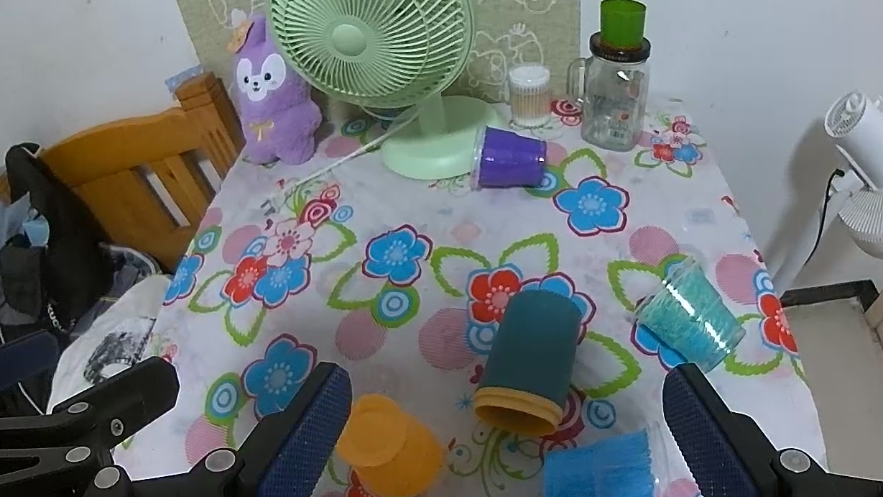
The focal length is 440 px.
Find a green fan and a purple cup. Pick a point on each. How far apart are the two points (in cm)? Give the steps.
Green fan: pixel (373, 31), depth ≈ 34.7 cm
Purple cup: pixel (510, 158), depth ≈ 47.4 cm
Difference in the image plane ≈ 15.5 cm
Depth difference = 47.4 - 34.7 = 12.7 cm
Straight-line distance = √(difference in the image plane² + depth difference²) = √(15.5² + 12.7²) = 20.0 cm
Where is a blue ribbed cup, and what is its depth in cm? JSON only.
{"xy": [600, 480], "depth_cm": 24.8}
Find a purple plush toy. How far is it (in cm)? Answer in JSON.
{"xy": [269, 92], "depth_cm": 51.6}
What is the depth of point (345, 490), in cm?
30.5
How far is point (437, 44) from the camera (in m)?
0.368
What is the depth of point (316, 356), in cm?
38.8
